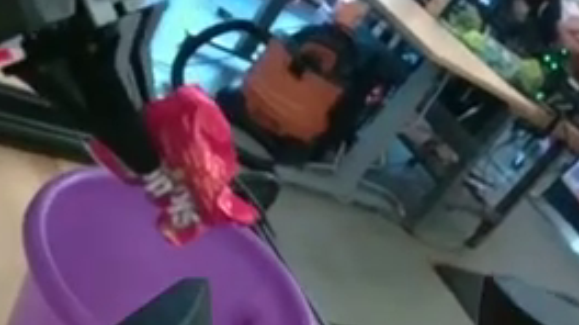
Which object lies further away from the lens, the point at (x=259, y=315) or the point at (x=47, y=55)?
[a] the point at (x=47, y=55)
[b] the point at (x=259, y=315)
b
Which object lies further away from the lens, the point at (x=494, y=189) or the point at (x=362, y=139)?
[a] the point at (x=494, y=189)
[b] the point at (x=362, y=139)
a
Which object lies further away from the lens, the point at (x=323, y=31) or the point at (x=441, y=9)?
[a] the point at (x=323, y=31)
[b] the point at (x=441, y=9)
b
Could you estimate how far the point at (x=380, y=178) is from the camera?
[a] 3.65 m
[b] 2.17 m
[c] 1.29 m
a
Distance from the point at (x=380, y=178) to the point at (x=323, y=31)?
[a] 2.72 m
[b] 1.51 m
[c] 0.84 m
c
How far is the point at (x=494, y=189) to the point at (x=362, y=139)?
[a] 2.17 m
[b] 1.05 m
[c] 4.46 m
[d] 0.51 m
b
